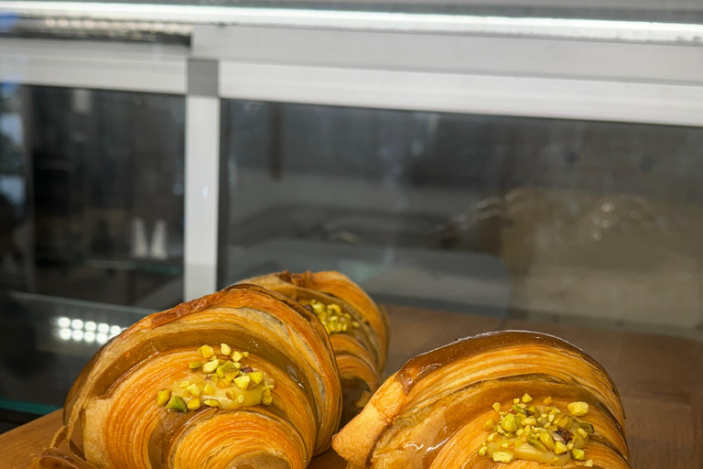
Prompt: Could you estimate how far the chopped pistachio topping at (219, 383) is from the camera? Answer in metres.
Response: About 0.404 m from the camera.

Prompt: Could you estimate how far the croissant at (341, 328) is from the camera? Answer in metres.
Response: About 0.495 m from the camera.

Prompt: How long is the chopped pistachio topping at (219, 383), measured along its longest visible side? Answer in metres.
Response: 0.055 m or so.

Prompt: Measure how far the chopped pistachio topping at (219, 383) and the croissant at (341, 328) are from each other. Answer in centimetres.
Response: Roughly 11.0 cm in a straight line.

